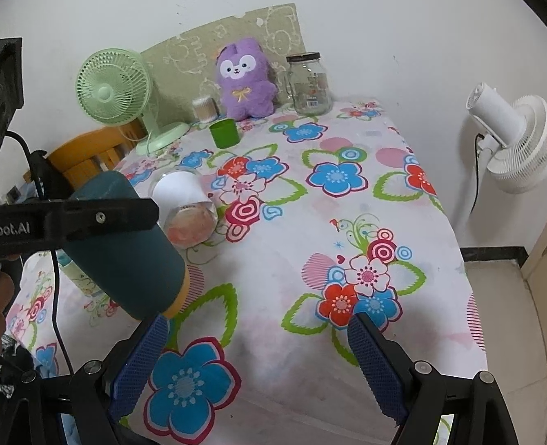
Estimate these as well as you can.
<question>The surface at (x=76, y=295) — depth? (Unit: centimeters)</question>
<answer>~26.0 centimeters</answer>
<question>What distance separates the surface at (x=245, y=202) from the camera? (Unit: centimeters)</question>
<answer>~32.0 centimeters</answer>
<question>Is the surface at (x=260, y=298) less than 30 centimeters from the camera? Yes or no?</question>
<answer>Yes</answer>
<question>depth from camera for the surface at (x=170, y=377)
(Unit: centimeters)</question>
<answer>~16.5 centimeters</answer>
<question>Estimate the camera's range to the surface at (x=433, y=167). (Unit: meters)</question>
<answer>~0.684 meters</answer>
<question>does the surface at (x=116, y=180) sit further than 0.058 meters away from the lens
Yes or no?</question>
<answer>Yes</answer>
